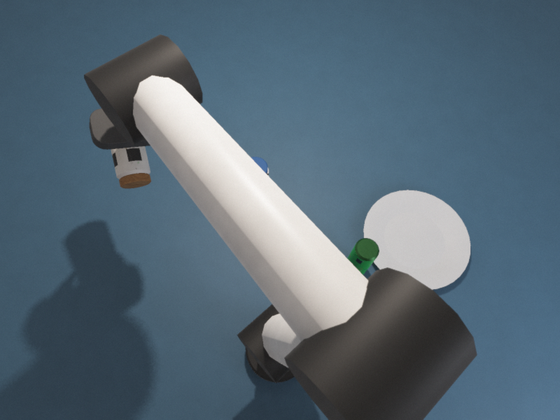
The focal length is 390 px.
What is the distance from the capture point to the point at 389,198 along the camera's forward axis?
1.03 metres

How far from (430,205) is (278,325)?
2.124 feet

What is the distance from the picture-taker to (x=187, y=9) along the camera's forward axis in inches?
53.12

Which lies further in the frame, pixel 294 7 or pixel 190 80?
pixel 294 7

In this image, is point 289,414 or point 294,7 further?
point 294,7

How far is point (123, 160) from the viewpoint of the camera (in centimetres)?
70.6

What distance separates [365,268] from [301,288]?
1.929ft

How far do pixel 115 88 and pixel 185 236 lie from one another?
551 mm

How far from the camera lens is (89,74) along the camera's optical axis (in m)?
0.49

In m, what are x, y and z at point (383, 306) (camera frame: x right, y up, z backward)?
(0.081, -0.075, -0.304)

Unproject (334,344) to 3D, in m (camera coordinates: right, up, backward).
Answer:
(0.041, -0.100, -0.293)

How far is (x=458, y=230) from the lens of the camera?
39.46 inches

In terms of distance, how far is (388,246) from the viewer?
99.0 cm

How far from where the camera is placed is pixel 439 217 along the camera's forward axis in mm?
1024

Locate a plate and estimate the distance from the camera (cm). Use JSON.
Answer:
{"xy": [418, 237], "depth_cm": 100.3}

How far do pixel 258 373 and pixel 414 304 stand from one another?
0.61 meters

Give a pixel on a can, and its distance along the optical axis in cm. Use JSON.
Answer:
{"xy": [364, 254], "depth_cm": 83.9}

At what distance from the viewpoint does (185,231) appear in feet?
3.25

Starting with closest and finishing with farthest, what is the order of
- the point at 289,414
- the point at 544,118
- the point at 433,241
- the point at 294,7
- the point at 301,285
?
the point at 301,285 → the point at 289,414 → the point at 433,241 → the point at 544,118 → the point at 294,7
